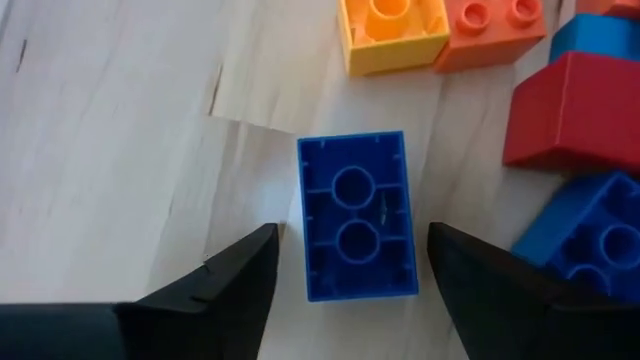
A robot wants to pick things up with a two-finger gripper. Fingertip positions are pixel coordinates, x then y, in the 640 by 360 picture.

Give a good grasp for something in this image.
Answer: [[273, 220], [433, 209]]

